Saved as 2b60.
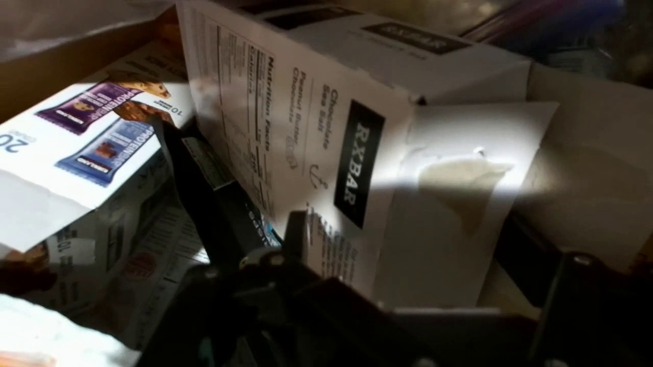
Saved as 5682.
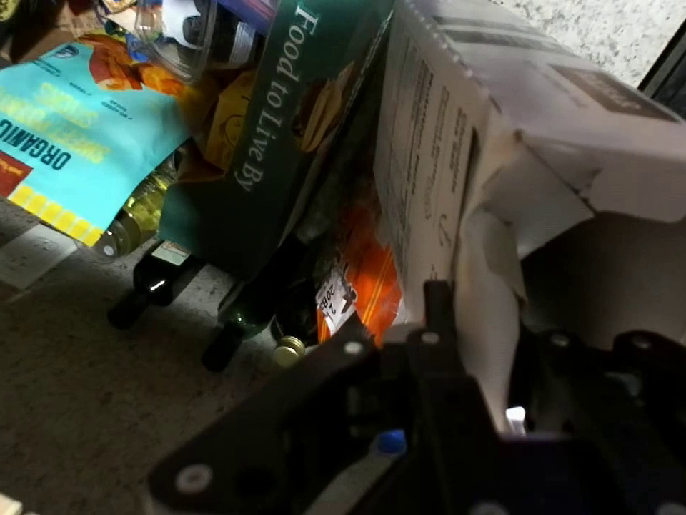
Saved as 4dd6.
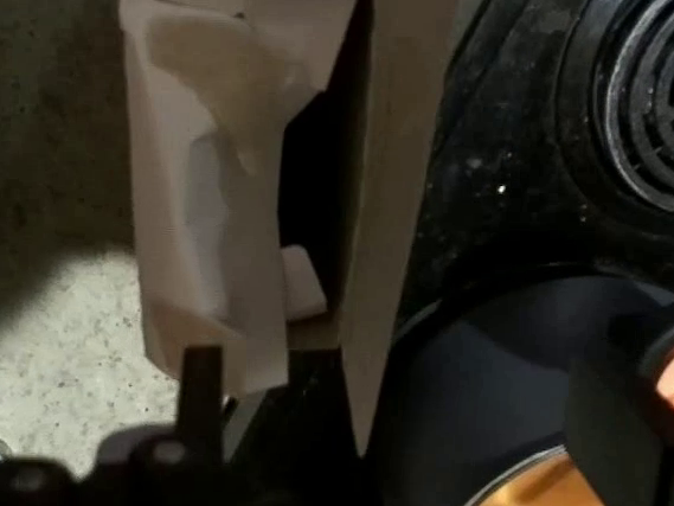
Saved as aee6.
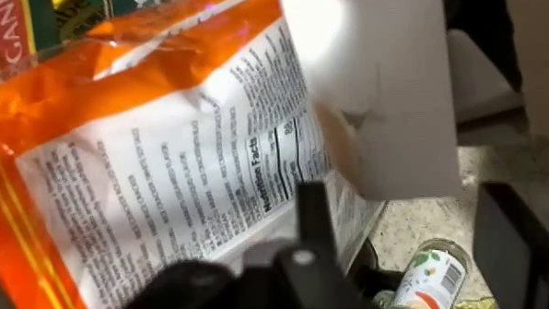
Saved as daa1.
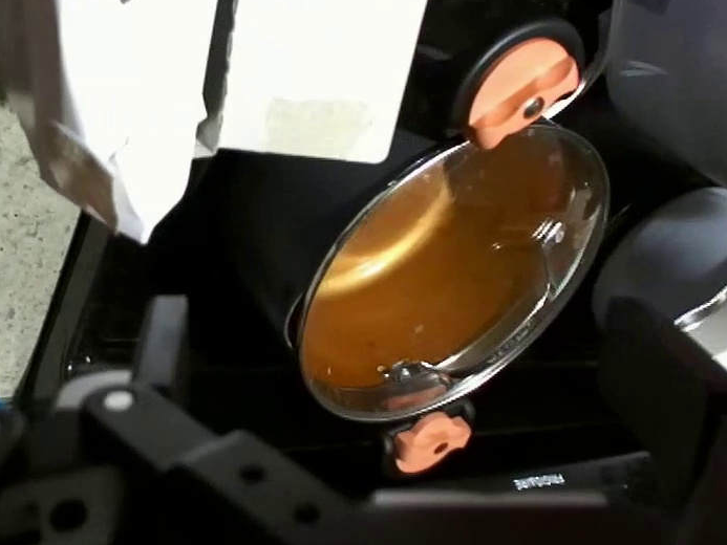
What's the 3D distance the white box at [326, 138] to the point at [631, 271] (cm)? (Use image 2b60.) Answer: 10.7 centimeters
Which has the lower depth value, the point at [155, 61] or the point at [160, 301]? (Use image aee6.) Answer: the point at [160, 301]
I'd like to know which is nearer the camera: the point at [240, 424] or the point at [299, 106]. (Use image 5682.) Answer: the point at [240, 424]
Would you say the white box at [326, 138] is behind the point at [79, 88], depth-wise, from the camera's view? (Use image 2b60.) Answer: no
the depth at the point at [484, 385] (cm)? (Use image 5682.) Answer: 13.1 centimeters
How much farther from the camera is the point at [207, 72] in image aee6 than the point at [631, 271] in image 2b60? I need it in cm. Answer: 20.3 centimeters
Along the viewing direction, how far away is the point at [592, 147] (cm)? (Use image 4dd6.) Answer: 49.5 centimeters
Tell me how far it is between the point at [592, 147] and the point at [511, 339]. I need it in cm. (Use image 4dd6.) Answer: 11.4 centimeters
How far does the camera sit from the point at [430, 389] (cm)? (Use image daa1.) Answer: 58.6 centimeters
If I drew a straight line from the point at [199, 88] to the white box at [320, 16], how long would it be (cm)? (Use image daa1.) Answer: 4.2 centimeters
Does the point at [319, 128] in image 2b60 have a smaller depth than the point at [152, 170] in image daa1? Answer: yes
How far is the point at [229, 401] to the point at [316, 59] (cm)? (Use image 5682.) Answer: 44.6 centimeters
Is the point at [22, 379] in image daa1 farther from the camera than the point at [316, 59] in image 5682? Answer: yes
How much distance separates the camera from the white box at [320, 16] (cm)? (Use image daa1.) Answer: 22.7 centimeters
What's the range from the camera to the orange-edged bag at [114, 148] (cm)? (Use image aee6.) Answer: 29.4 centimeters
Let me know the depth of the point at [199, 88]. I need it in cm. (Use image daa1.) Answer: 22.7 centimeters
